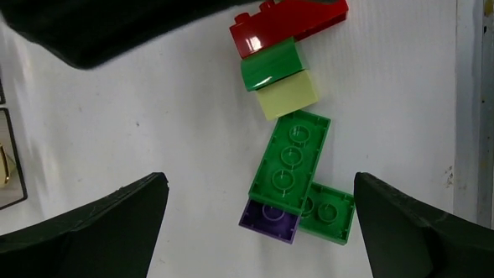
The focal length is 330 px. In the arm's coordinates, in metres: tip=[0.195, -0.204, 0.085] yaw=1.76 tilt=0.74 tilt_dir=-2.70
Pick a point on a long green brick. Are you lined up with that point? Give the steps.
Long green brick: at (282, 181)
Going straight down, the gripper lands at: (279, 157)
Offset right in the image ≈ 0.003 m
Offset up in the image ≈ -0.014 m
Image right, in the arm's axes = (cos(yaw), sin(yaw)) = (cos(1.76), sin(1.76)) = (-0.188, 0.982)
Image up, in the arm's axes = (-sin(yaw), cos(yaw)) = (-0.982, -0.188)
Move = offset right × image right + offset up × image up = 0.003 × (-0.188, 0.982) + (-0.014) × (-0.982, -0.188) = (0.013, 0.006) m
New position = tip + move = (0.195, -0.204) + (0.013, 0.006) = (0.208, -0.198) m
Distance to move = √(0.013² + 0.006²) = 0.014 m
Lined up (within 0.02 m)? 0.014 < 0.02, so yes
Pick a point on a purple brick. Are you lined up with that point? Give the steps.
Purple brick: at (269, 221)
Going straight down, the gripper lands at: (279, 157)
Offset right in the image ≈ -0.003 m
Offset up in the image ≈ -0.036 m
Image right, in the arm's axes = (cos(yaw), sin(yaw)) = (cos(1.76), sin(1.76)) = (-0.188, 0.982)
Image up, in the arm's axes = (-sin(yaw), cos(yaw)) = (-0.982, -0.188)
Move = offset right × image right + offset up × image up = -0.003 × (-0.188, 0.982) + (-0.036) × (-0.982, -0.188) = (0.036, 0.004) m
New position = tip + move = (0.195, -0.204) + (0.036, 0.004) = (0.231, -0.200) m
Distance to move = √(0.036² + 0.004²) = 0.036 m
Lined up (within 0.02 m)? 0.036 ≥ 0.02, so no
